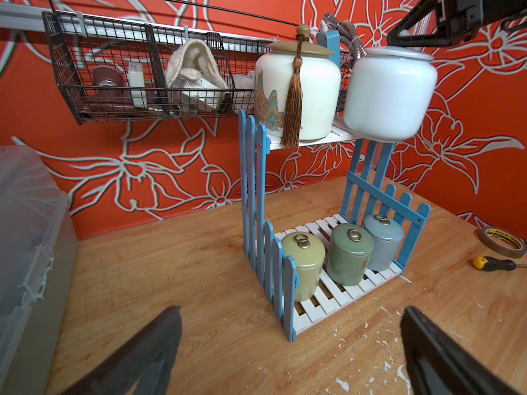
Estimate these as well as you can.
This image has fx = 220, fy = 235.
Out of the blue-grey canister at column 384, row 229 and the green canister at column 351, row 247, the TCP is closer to the green canister.
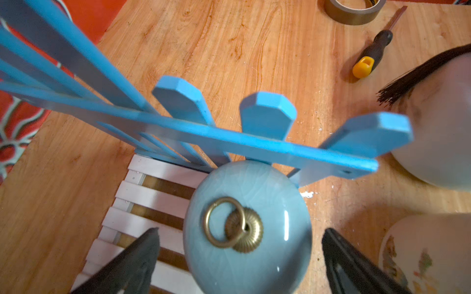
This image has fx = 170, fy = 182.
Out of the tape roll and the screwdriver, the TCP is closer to the screwdriver.
